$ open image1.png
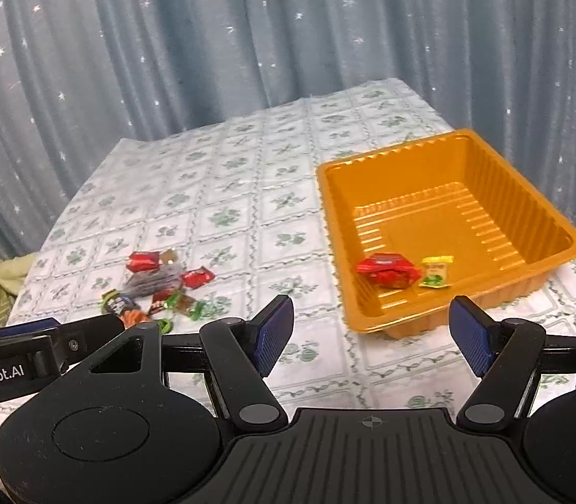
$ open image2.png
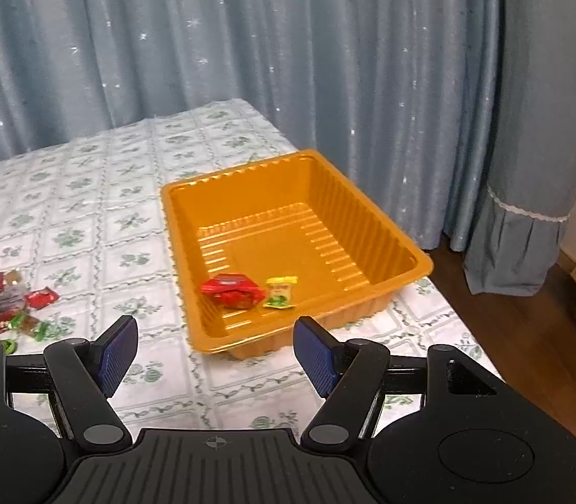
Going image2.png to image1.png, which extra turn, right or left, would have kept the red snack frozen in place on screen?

right

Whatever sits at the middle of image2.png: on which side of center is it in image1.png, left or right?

right

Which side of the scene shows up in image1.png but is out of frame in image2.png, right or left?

left

